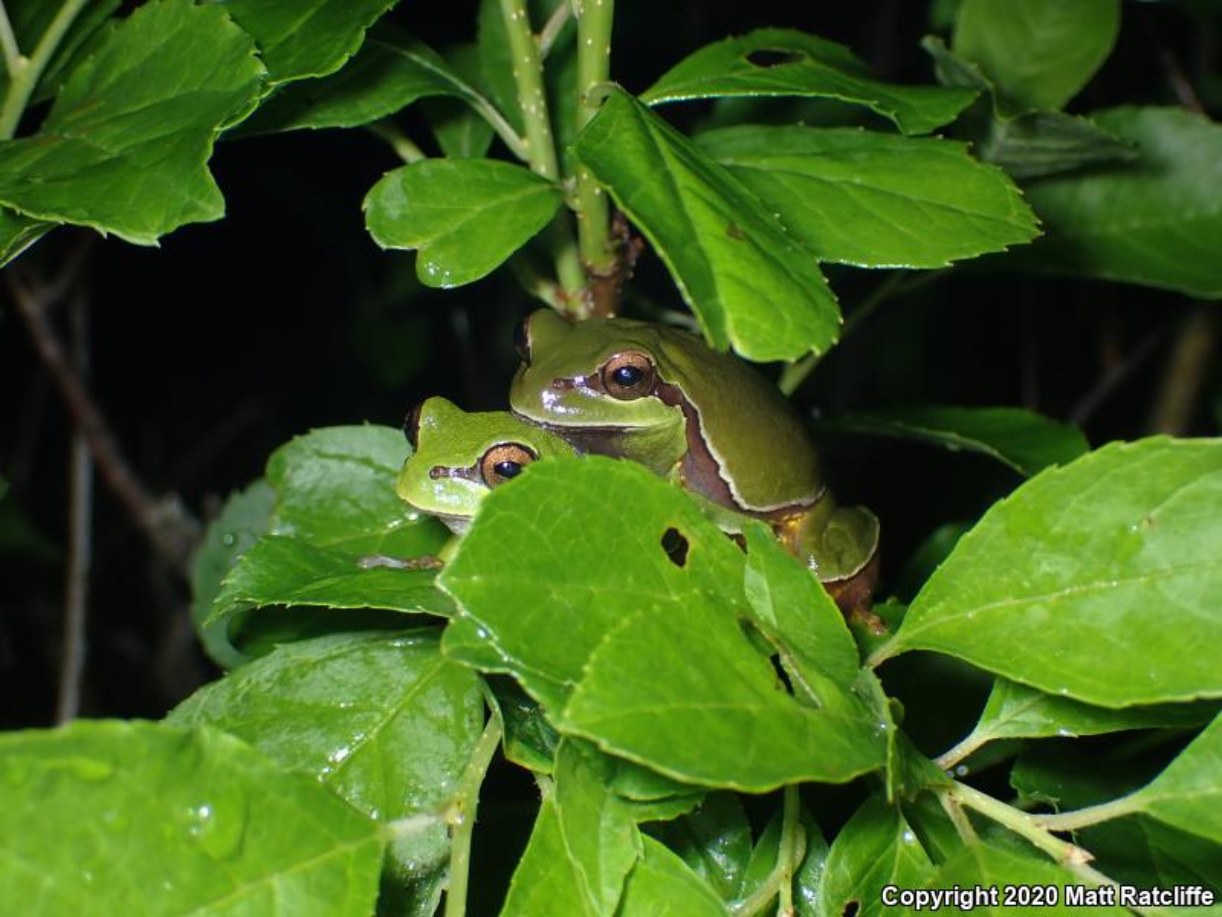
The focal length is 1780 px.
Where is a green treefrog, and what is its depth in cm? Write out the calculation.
Pixel: (695, 431)
Edges: (524, 324), (876, 550)
Apparent size = √((876 - 524)² + (550 - 324)²) = 418 px
Actual size ≈ 4.2 cm
Depth = focal length × actual size / apparent size = 1780 × 4.2 / 418 = 17.9 cm
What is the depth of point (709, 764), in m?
0.12
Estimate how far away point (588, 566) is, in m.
0.13
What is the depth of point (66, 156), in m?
0.15
